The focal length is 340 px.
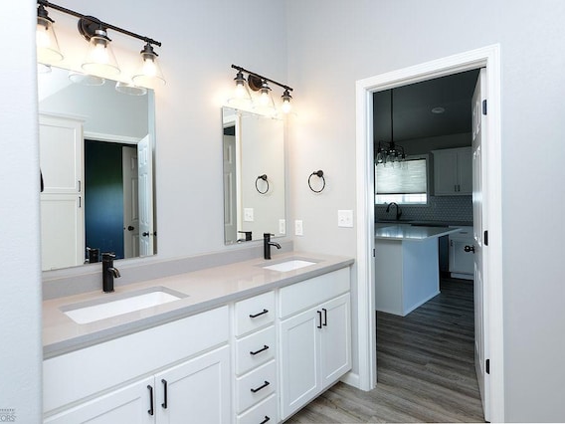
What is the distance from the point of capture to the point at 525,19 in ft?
5.83

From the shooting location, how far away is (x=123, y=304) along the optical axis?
5.26 feet

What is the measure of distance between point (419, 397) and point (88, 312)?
206 cm

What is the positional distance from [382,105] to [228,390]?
4.14 metres

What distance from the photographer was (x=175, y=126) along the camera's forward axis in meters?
1.96

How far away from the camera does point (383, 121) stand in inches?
224

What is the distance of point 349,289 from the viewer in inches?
94.7

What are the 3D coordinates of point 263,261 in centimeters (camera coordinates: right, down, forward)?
(-14, 34, 239)

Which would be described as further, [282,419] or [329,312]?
[329,312]

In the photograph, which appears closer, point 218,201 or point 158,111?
point 158,111

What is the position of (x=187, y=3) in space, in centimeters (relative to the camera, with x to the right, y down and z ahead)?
(-57, -124, 204)

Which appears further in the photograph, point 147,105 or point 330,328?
point 330,328

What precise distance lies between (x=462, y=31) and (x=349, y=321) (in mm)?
1908

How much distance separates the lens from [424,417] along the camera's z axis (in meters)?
2.05

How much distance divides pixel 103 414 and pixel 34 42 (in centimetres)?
115

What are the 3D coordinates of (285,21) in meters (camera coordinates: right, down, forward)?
(0.03, -1.52, 2.76)

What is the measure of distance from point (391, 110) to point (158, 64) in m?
3.93

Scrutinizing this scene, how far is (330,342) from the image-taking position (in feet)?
7.24

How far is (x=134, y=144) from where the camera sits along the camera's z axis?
1828mm

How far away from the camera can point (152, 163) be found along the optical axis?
6.10 ft

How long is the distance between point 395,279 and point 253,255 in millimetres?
2058
